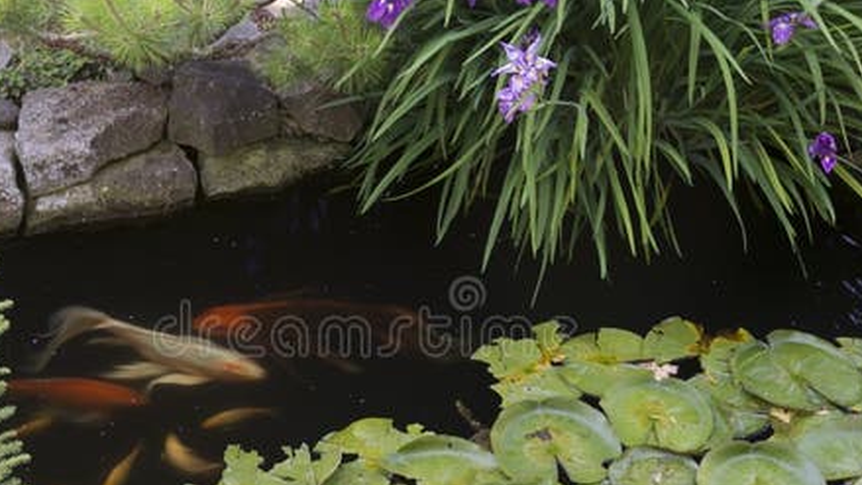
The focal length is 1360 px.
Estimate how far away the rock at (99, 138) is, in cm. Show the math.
Edges: (15, 148), (166, 121)
Real size: about 36.7 cm
Size in the image = sqrt((166 - 15)^2 + (148 - 121)^2) = 153 px
Distance from the camera = focal length * real size / size in the image = 1360 * 36.7 / 153 = 326.2 cm
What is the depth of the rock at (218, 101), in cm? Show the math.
Edges: (168, 107), (280, 107)
Real size: about 27.2 cm
Size in the image = 280 - 168 = 112 px
Distance from the camera = focal length * real size / size in the image = 1360 * 27.2 / 112 = 330.3 cm
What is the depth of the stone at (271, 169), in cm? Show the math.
Edges: (199, 180), (345, 153)
Real size: about 37.0 cm
Size in the image = sqrt((345 - 199)^2 + (180 - 153)^2) = 148 px
Distance from the camera = focal length * real size / size in the image = 1360 * 37.0 / 148 = 340.0 cm
